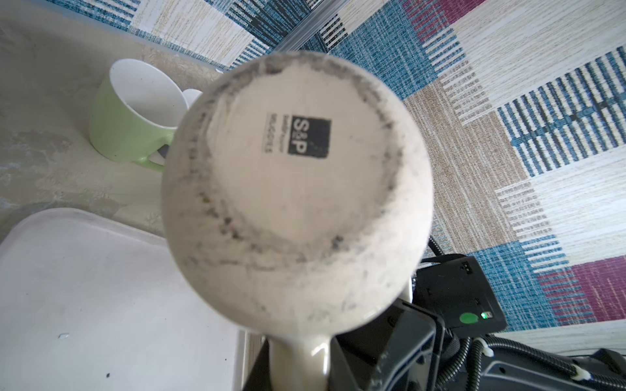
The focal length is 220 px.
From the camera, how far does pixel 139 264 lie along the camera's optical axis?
0.261 m

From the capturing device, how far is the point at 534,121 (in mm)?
457

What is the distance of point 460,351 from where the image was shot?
217mm

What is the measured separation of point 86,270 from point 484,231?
0.733 metres

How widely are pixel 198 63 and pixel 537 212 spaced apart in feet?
2.739

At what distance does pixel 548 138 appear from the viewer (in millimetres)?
453

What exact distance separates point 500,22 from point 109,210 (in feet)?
2.482

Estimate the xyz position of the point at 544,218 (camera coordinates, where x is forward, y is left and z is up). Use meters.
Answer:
(0.480, -0.536, -0.062)

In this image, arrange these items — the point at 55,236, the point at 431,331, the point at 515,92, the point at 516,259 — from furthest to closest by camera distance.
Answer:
the point at 516,259
the point at 515,92
the point at 55,236
the point at 431,331

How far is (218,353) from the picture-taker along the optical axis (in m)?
0.295

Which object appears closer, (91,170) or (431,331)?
(431,331)

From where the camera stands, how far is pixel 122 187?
281 millimetres

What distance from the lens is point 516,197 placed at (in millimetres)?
494

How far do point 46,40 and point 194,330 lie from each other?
1.290ft

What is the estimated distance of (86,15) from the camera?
0.352m

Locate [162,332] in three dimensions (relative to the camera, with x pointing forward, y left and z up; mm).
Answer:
(254, 160, -156)
